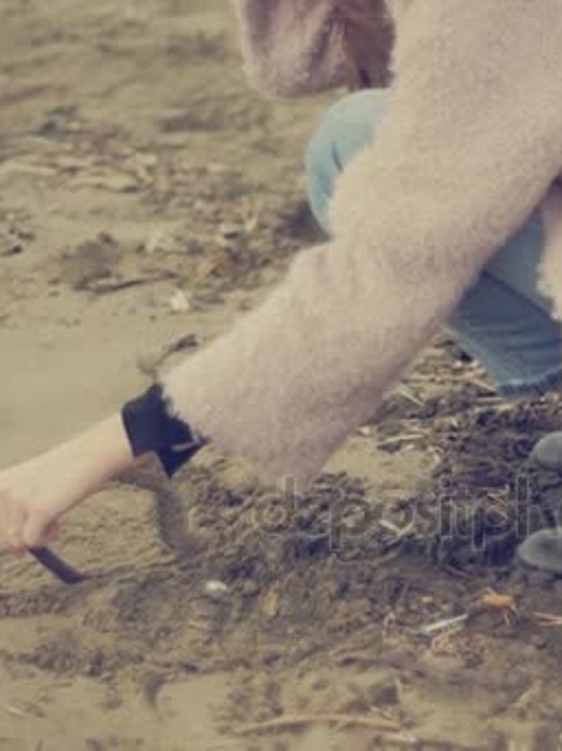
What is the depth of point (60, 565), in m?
3.18
